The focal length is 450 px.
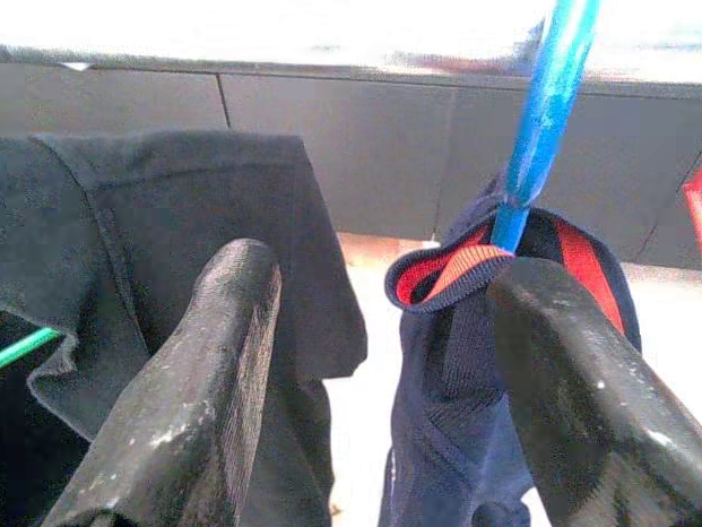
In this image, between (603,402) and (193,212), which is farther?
(193,212)

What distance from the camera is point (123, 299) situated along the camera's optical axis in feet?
0.518

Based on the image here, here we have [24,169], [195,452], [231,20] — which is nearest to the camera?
[195,452]

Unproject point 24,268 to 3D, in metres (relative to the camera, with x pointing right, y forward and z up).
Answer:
(-0.105, 0.144, -0.002)

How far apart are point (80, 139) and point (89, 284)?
4.9 cm

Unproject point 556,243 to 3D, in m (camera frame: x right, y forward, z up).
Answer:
(0.061, 0.134, 0.006)

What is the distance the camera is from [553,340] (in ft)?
0.226

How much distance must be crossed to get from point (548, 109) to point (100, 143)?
5.49 inches

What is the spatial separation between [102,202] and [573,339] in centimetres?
14.9

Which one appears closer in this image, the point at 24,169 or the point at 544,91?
the point at 544,91

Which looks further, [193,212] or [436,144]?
[436,144]

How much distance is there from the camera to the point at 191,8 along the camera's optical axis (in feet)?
0.347

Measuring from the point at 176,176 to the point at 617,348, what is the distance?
156 mm

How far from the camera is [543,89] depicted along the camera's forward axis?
102mm

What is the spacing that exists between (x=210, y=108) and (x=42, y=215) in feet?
2.208

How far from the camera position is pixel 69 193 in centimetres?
14.4

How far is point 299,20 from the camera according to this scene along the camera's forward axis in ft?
0.390

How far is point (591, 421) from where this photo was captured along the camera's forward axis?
0.061 m

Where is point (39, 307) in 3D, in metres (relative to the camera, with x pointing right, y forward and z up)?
(-0.100, 0.143, -0.014)

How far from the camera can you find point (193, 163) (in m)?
0.177

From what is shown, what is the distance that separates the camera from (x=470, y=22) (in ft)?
0.307

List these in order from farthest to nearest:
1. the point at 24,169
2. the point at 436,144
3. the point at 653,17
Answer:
the point at 436,144 → the point at 24,169 → the point at 653,17

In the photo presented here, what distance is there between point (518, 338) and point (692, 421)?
0.027 meters
